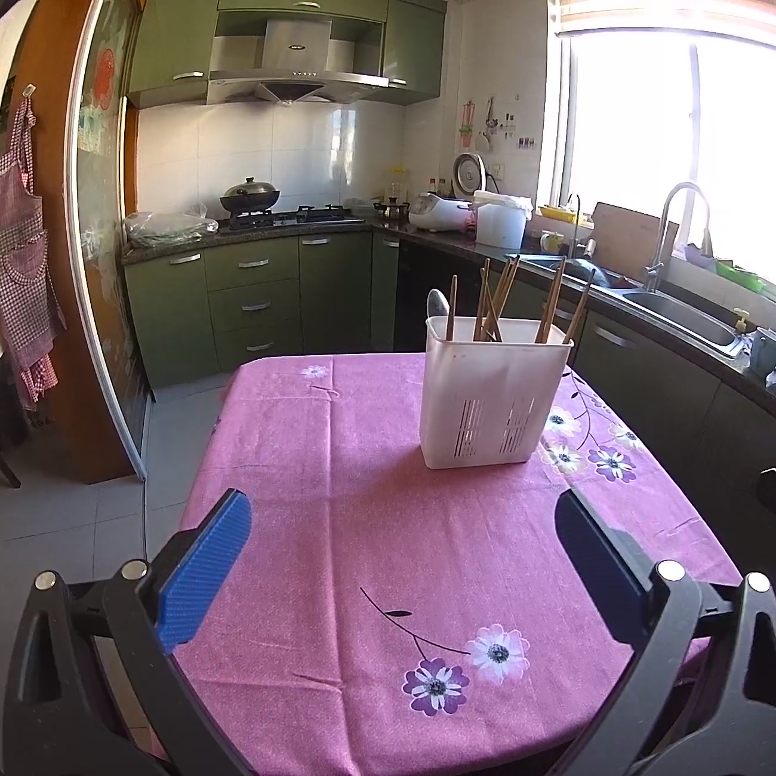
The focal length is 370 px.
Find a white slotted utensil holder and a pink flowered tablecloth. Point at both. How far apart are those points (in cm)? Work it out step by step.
White slotted utensil holder: pixel (492, 394), depth ≈ 35.2 cm
Pink flowered tablecloth: pixel (382, 538), depth ≈ 32.0 cm
Offset in the image plane ≈ 17.0 cm
Depth offset = 35.2 - 32.0 = 3.2 cm
Straight-line distance = √(offset in the image plane² + depth offset²) = √(17.0² + 3.2²) = 17.3 cm
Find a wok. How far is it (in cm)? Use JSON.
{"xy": [251, 197], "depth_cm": 153.3}
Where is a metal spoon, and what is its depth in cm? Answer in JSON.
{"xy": [439, 303], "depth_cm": 36.2}
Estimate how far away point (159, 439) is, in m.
1.41
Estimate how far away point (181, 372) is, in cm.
164.6
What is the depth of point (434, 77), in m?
1.59
